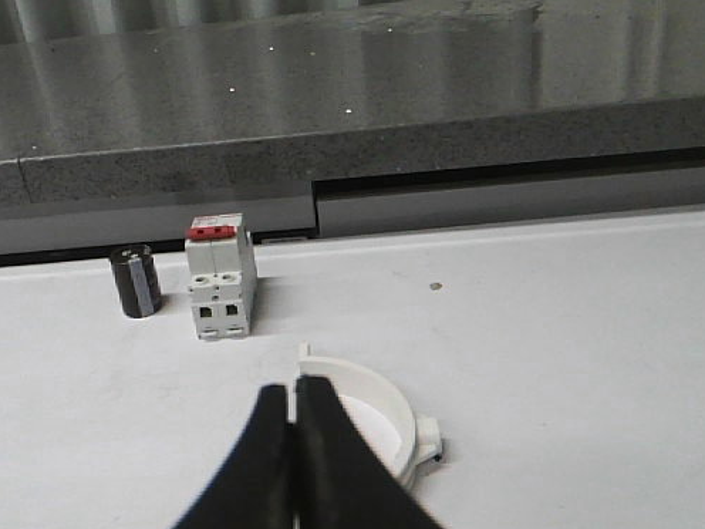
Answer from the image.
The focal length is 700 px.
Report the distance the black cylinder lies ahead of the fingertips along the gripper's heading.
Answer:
36.1 centimeters
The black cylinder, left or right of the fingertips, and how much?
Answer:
left: 11.8 centimeters
